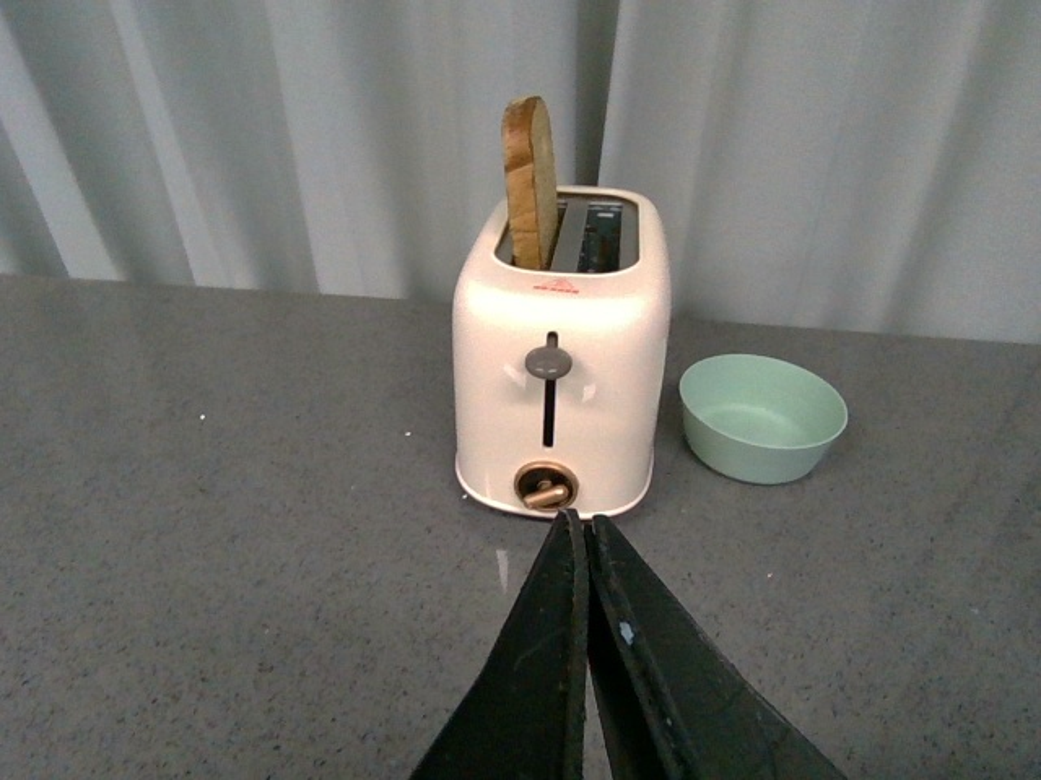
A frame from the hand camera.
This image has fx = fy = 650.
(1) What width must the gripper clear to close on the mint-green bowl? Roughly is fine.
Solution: 11 cm
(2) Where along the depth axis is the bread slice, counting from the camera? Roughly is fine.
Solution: 38 cm
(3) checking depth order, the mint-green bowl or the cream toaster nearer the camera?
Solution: the cream toaster
